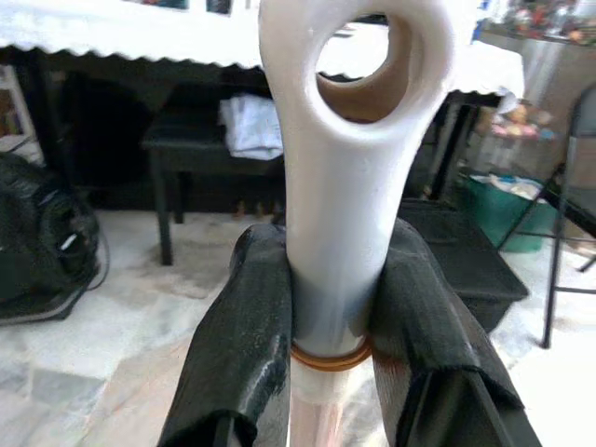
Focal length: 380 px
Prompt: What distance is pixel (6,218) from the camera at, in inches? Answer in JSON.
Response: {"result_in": 32.5}

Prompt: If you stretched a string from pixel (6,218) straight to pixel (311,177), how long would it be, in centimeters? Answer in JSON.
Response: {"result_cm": 99.9}

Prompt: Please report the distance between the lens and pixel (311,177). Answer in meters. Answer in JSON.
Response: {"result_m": 0.064}

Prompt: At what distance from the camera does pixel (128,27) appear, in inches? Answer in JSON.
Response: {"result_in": 35.5}

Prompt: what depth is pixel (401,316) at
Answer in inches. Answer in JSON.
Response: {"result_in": 2.5}

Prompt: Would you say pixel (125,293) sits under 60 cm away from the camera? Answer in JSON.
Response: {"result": false}

